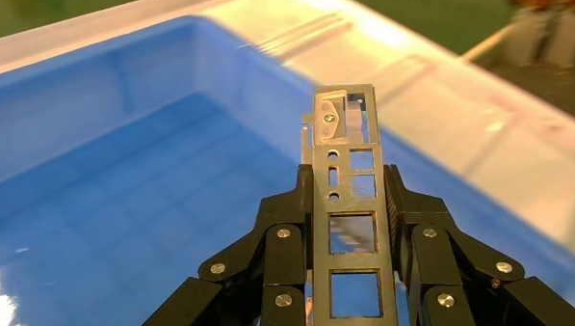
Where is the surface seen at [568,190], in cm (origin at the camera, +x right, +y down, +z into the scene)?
(26.2, 2.5, 36.6)

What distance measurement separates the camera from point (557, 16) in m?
1.147

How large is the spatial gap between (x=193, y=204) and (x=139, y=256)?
0.172 feet

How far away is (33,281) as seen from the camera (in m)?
0.265

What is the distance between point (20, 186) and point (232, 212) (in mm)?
151

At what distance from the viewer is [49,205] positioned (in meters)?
0.304

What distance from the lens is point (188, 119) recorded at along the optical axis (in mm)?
378

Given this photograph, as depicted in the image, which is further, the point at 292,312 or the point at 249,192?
the point at 249,192

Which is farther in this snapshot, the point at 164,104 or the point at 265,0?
the point at 265,0

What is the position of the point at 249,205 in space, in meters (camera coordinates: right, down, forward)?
(-0.027, 0.032, 0.316)

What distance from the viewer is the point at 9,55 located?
1.318 ft

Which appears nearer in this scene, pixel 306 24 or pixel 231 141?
pixel 231 141

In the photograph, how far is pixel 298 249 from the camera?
0.113 meters

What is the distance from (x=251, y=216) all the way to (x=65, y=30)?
27.9 centimetres

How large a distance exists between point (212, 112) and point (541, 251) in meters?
0.284

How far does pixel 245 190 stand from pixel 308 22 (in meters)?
0.300

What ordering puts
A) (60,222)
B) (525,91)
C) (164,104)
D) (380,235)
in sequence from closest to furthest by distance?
1. (380,235)
2. (60,222)
3. (164,104)
4. (525,91)

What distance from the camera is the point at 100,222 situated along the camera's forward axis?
29.8cm

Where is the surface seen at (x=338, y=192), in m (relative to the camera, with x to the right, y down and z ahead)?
(0.019, 0.011, 0.152)

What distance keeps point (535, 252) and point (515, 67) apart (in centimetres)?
113.6

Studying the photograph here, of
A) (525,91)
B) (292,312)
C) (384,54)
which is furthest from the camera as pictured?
(525,91)

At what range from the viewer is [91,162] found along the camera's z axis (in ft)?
1.097

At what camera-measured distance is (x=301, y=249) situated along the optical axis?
114mm
